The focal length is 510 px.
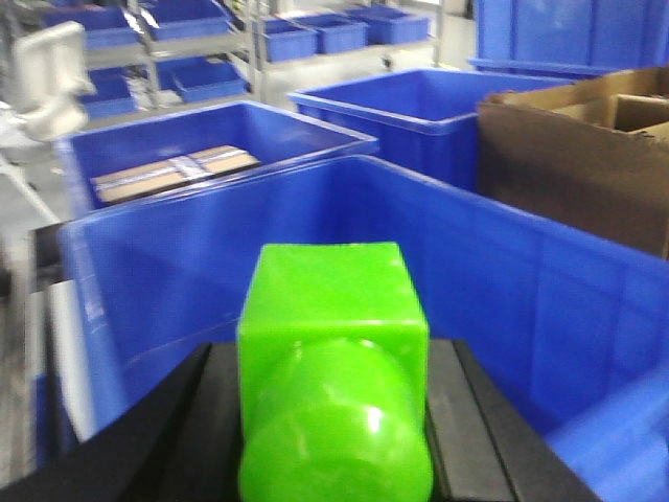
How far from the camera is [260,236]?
57.2 centimetres

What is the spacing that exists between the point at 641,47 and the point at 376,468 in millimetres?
982

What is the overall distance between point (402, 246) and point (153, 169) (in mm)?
499

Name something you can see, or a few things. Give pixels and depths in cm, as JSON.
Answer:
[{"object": "open blue bin", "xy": [545, 303], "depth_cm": 40.1}, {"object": "brown cardboard box", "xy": [586, 156], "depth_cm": 53.5}, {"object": "green block", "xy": [331, 303], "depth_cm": 9.0}]

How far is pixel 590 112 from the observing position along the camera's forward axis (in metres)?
0.74

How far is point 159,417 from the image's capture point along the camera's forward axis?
0.276ft

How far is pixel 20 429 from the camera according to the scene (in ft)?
1.68

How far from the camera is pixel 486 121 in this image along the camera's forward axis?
0.68 m

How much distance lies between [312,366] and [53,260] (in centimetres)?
83.2

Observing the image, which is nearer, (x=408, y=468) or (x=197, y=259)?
(x=408, y=468)

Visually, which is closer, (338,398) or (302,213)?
(338,398)

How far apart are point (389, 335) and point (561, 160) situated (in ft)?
1.83

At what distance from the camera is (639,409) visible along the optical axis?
24.1 cm

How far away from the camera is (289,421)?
7.4 centimetres

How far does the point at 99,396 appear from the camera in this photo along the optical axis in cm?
27.3

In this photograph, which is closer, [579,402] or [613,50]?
[579,402]

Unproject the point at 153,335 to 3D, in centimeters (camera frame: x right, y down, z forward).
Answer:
(-17.5, 11.1, 54.5)

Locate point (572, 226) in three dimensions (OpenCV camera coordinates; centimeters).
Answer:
(27.8, -0.3, 57.4)
